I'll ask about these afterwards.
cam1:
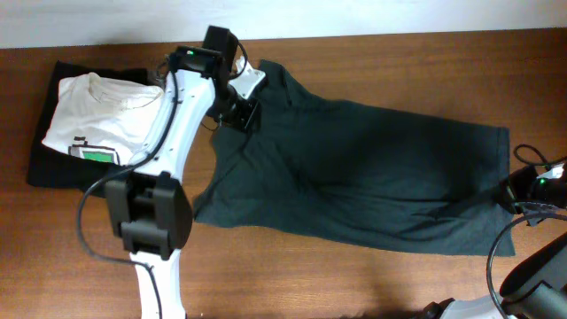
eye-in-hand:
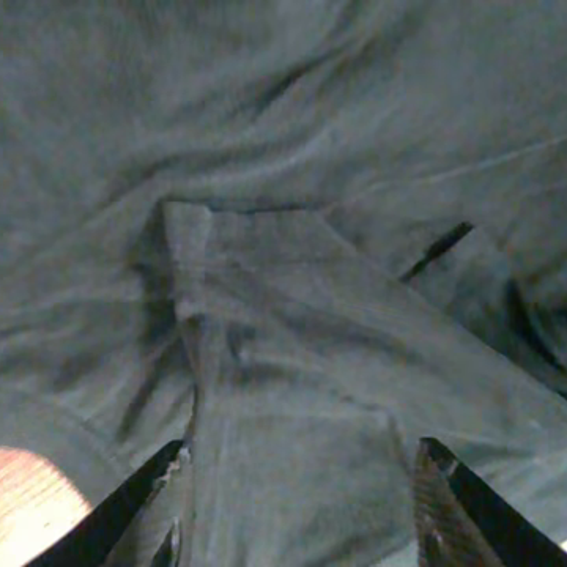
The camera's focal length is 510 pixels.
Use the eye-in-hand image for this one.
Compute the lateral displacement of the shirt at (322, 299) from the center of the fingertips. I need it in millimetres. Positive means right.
6

